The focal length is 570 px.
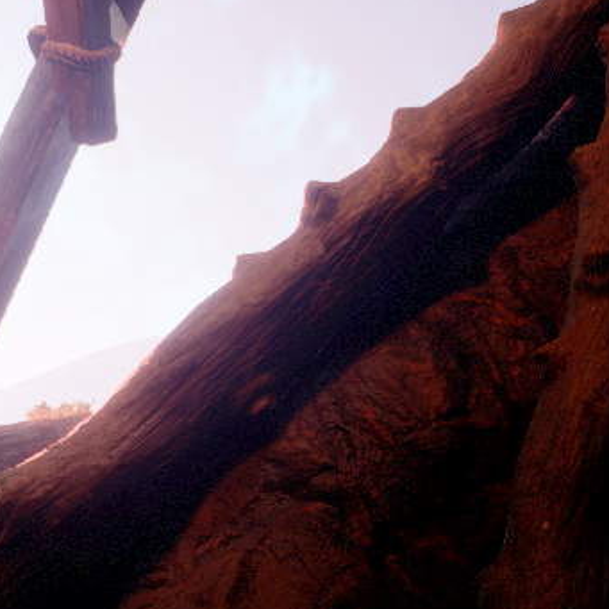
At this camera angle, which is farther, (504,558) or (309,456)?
(309,456)

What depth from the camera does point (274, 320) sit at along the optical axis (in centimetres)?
202

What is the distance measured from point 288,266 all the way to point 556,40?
1566mm

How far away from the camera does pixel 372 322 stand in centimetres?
233

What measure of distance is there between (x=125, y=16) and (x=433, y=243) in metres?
1.92

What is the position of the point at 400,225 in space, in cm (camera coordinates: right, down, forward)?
(37, -28, 218)

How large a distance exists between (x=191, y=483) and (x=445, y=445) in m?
0.93

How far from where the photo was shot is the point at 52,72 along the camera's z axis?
2818mm

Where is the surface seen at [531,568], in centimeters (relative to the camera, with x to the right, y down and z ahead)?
(63, 73, 143)

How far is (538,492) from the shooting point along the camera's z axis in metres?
1.53

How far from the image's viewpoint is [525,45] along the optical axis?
2504mm

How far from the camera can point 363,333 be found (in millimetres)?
2295

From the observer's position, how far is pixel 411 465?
1.90m

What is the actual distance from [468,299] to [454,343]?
23 cm

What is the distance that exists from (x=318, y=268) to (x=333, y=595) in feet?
3.67

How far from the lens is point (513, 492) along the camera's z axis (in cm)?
165

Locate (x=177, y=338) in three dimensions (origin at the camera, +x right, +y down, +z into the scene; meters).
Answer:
(-0.42, 0.13, 1.98)

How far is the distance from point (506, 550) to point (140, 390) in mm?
1281

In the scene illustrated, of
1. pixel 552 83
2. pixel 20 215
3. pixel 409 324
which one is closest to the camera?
pixel 409 324

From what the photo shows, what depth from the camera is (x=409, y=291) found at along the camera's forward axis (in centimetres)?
240

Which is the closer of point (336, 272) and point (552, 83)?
point (336, 272)

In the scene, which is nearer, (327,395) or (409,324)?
(327,395)

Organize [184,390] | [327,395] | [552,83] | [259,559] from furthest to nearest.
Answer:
[552,83] > [327,395] > [184,390] > [259,559]
